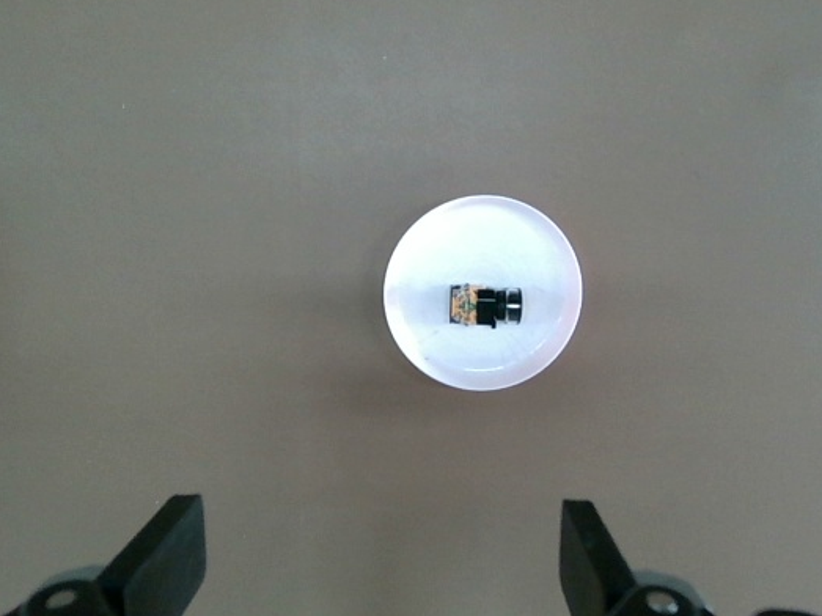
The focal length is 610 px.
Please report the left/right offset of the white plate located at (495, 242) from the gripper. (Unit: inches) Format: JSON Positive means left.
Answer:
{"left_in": -3.1}
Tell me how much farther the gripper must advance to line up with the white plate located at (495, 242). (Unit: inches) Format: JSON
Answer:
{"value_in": 16.3}
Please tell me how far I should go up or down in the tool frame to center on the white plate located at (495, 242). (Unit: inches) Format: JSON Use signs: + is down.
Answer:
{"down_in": -2.3}
